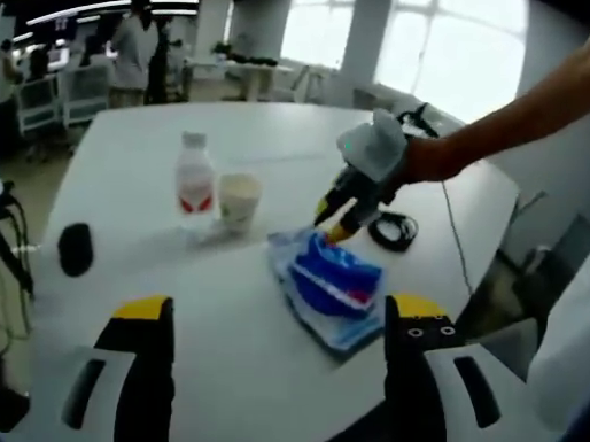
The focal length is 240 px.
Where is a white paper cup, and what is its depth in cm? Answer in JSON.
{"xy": [240, 191], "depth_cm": 36.3}
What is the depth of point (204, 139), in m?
0.293
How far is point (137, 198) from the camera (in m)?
0.420
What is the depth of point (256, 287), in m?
0.318
